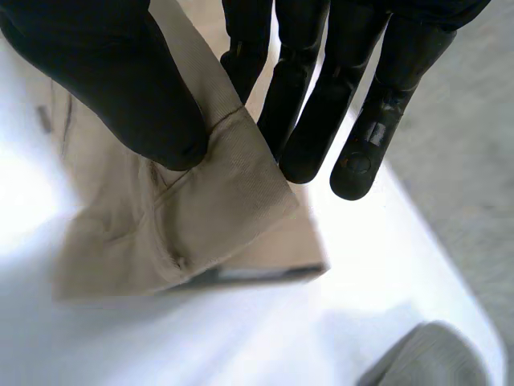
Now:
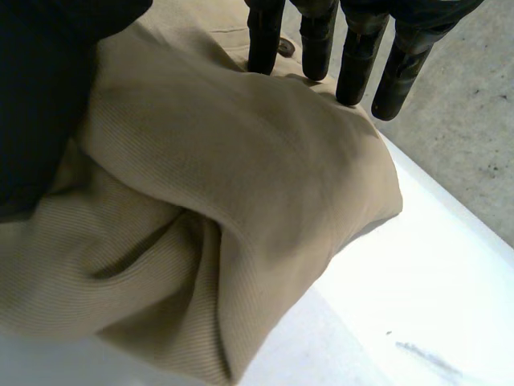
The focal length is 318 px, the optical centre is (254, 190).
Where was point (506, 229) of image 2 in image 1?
[405, 176]
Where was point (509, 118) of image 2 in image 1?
[431, 76]
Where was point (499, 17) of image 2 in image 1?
out of view
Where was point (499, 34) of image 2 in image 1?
out of view
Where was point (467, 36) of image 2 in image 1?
out of view
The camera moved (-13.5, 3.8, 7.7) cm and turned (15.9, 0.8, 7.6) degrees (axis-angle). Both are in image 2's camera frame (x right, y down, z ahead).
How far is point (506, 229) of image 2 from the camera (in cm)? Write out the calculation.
In image 1: (405, 176)
Lens distortion: small
Corrected for the turn = (405, 176) rotated by (-15.9, -0.8, -7.6) degrees = (405, 245)
Parallax in x = 405 - 506 = -101 px
Pixels from centre = 405 - 254 = 151 px
Depth = (focal length · move right - pixels from centre · move ahead) / parallax = (318 · (-13.5) - 151 · 7.7) / (-101) = (-4293 - 1162.7) / (-101) = -5455.7 / (-101) = 54.0 cm
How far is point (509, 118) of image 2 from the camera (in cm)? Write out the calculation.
In image 1: (431, 76)
Lens distortion: small
Corrected for the turn = (431, 76) rotated by (-15.9, -0.8, -7.6) degrees = (404, 149)
Parallax in x = 404 - 509 = -105 px
Pixels from centre = 404 - 254 = 150 px
Depth = (focal length · move right - pixels from centre · move ahead) / parallax = (318 · (-13.5) - 150 · 7.7) / (-105) = (-4293 - 1155) / (-105) = -5448 / (-105) = 51.9 cm
